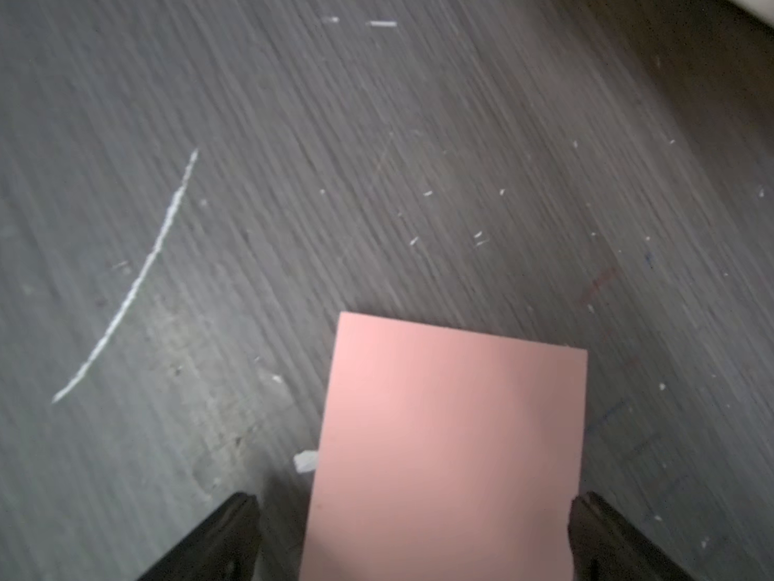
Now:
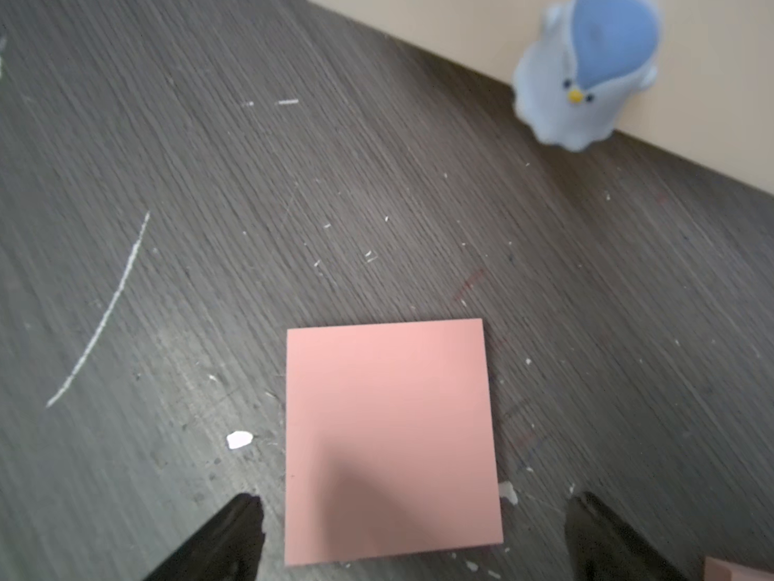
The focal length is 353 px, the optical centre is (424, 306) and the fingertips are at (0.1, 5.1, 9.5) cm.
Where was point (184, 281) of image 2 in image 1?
[241, 248]
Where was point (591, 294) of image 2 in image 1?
[737, 311]
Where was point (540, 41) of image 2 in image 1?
out of view
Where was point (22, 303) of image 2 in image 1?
[20, 257]
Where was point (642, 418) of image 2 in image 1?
out of view
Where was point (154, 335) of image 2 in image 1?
[201, 317]
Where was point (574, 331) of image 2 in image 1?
[715, 354]
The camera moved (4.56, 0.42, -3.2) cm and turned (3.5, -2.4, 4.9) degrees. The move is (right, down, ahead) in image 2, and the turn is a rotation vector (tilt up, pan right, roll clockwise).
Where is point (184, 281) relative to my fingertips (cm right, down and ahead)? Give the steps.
In image 1: (241, 248)
Lens distortion: small
Corrected for the turn = (241, 248) rotated by (-3.5, 2.4, -4.9) degrees = (257, 286)
Parallax in x = 257 − 184 = 73 px
Pixels from centre = 257 − 424 = -167 px
Depth = (focal length × move right − pixels from centre × move ahead) ÷ parallax = (353 × 4.56 − (-167) × (-3.2)) ÷ 73 = (1609.68 − 534.4) ÷ 73 = 1075.28 ÷ 73 = 14.7 cm
Right of the camera = (x − centre x) × depth ÷ focal length = (184 − 424) × 14.7 ÷ 353 = -10.0 cm
Down from the camera = (y − centre y) × depth ÷ focal length = (281 − 306) × 14.7 ÷ 353 = -1.0 cm
From the fingertips = (right, down, depth) − fingertips = (-10.0, -1.0, 14.7) − (0.1, 5.1, 9.5) = (-10.1, -6.1, 5.2) cm
Would closing now pinch that exact spot? no
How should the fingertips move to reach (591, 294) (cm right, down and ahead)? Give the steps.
In image 1: (737, 311)
Lens distortion: small
Corrected for the turn = (737, 311) rotated by (-3.5, 2.4, -4.9) degrees = (765, 305)
Parallax in x = 765 − 591 = 174 px
Pixels from centre = 765 − 424 = 341 px
Depth = (focal length × move right − pixels from centre × move ahead) ÷ parallax = (353 × 4.56 − 341 × (-3.2)) ÷ 174 = (1609.68 − (-1091.2)) ÷ 174 = 2700.88 ÷ 174 = 15.5 cm
Right of the camera = (x − centre x) × depth ÷ focal length = (591 − 424) × 15.5 ÷ 353 = 7.3 cm
Down from the camera = (y − centre y) × depth ÷ focal length = (294 − 306) × 15.5 ÷ 353 = -0.5 cm
From the fingertips = (right, down, depth) − fingertips = (7.3, -0.5, 15.5) − (0.1, 5.1, 9.5) = (7.2, -5.6, 6.0) cm
Would closing now pinch that exact spot? no
